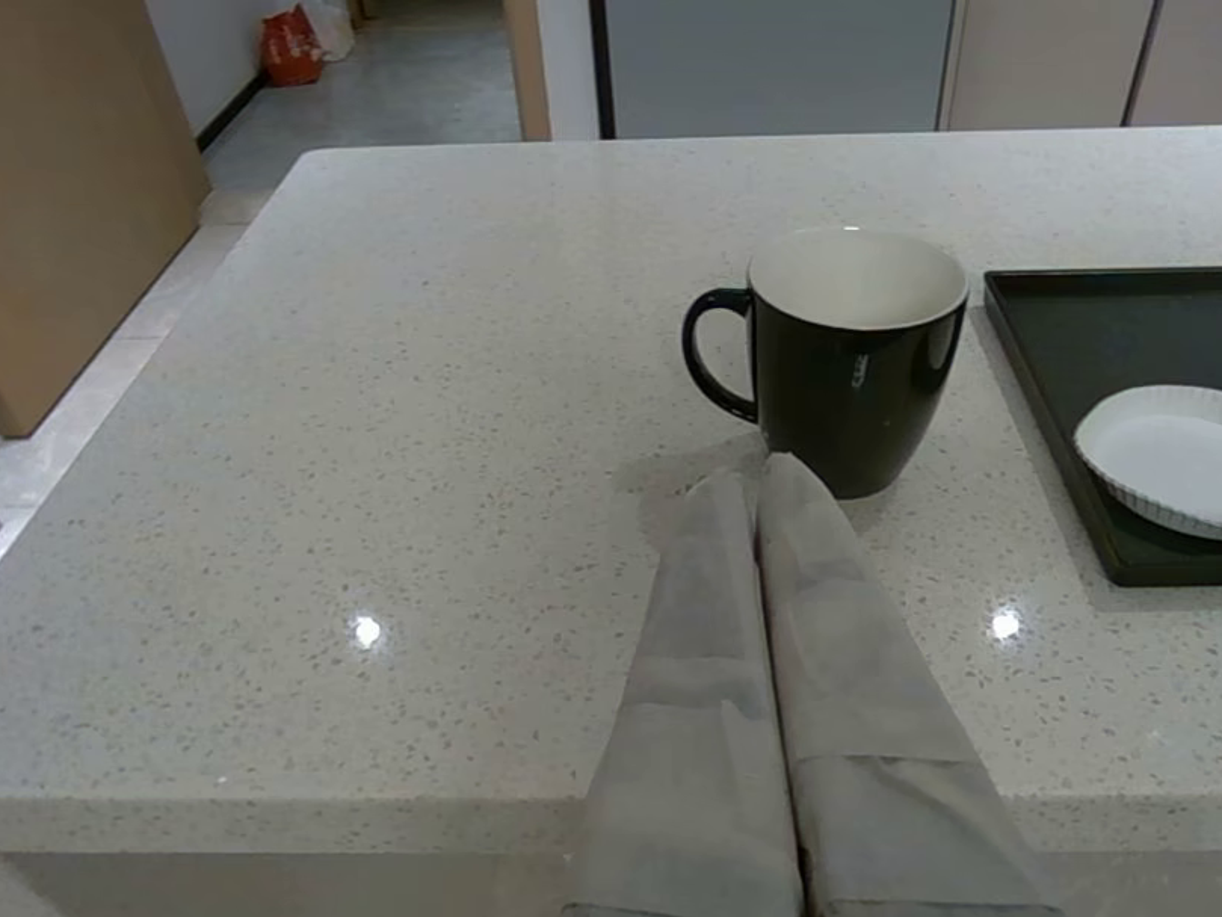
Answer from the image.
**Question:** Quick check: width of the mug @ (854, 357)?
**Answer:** 9.8 cm.

